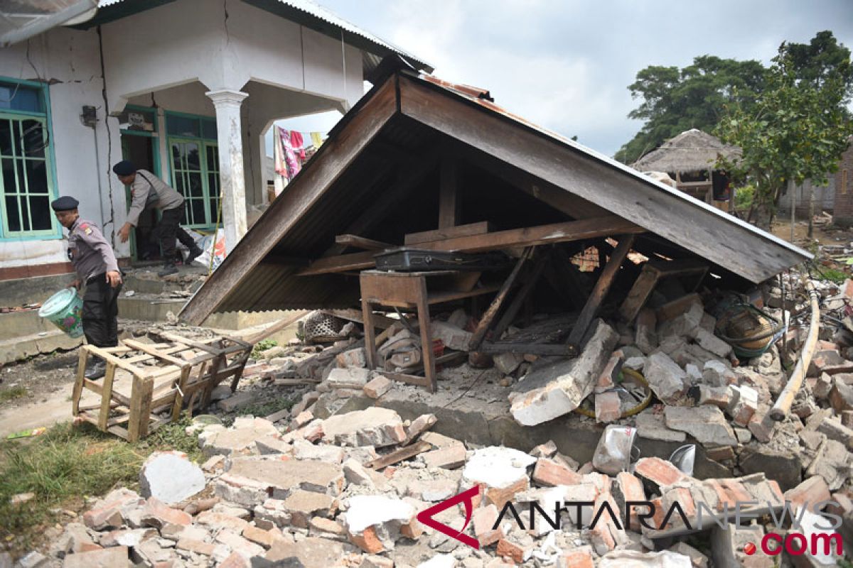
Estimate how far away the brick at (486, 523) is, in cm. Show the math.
Edges: (482, 506), (491, 544)
True size ~ 21.0 cm
Size in pixels = sqrt((491 - 482)**2 + (544 - 506)**2) = 39 px
Focal length ~ 530 px
Depth = focal length * true size / size in pixels = 530 * 21.0 / 39 = 285.4 cm
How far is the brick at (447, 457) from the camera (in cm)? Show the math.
Edges: (423, 462), (466, 450)
True size ~ 30.4 cm
Size in pixels = sqrt((466 - 423)**2 + (462 - 450)**2) = 45 px
Depth = focal length * true size / size in pixels = 530 * 30.4 / 45 = 358.0 cm
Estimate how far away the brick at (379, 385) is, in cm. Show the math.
Edges: (366, 396), (389, 378)
True size ~ 23.4 cm
Size in pixels = sqrt((389 - 366)**2 + (396 - 378)**2) = 29 px
Depth = focal length * true size / size in pixels = 530 * 23.4 / 29 = 427.7 cm
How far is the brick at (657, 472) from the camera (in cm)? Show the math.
Edges: (638, 460), (680, 483)
True size ~ 27.3 cm
Size in pixels = sqrt((680 - 638)**2 + (483 - 460)**2) = 48 px
Depth = focal length * true size / size in pixels = 530 * 27.3 / 48 = 301.4 cm
